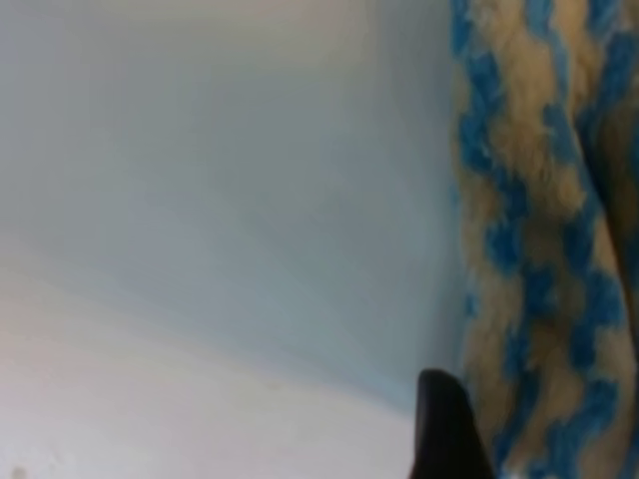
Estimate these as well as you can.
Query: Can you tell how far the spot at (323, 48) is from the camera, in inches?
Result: 5.2
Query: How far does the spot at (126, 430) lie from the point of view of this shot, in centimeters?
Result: 16.0
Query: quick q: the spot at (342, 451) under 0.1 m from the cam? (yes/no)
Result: no
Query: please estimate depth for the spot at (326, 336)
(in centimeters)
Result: 15.0
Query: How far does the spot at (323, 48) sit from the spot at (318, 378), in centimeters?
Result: 7.9
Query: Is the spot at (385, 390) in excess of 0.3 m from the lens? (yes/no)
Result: no
